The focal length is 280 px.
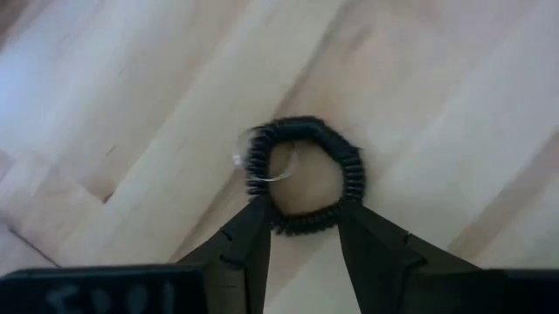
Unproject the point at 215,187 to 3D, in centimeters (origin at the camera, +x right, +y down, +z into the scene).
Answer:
(-3.3, 1.4, 14.0)

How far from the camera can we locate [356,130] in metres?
0.13

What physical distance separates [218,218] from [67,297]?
0.347 ft

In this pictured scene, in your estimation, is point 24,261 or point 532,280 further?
point 24,261

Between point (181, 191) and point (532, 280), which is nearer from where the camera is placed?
point (532, 280)

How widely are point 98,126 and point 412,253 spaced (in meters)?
0.15

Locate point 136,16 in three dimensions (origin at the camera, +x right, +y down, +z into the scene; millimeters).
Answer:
(-69, -68, 132)

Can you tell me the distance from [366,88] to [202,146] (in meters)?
0.08

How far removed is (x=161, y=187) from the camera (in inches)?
5.56

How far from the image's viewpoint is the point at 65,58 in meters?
0.14

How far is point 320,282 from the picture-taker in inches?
5.60

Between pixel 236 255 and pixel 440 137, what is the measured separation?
11.3cm

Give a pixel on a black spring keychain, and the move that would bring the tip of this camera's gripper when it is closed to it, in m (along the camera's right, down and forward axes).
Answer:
[303, 185], offset (0.000, -0.006, 0.027)

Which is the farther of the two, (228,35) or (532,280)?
(228,35)

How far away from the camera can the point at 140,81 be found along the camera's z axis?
0.446 feet

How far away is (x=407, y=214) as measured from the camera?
136mm

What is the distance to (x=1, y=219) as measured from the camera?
5.76 inches

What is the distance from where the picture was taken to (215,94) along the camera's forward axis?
13.5 cm
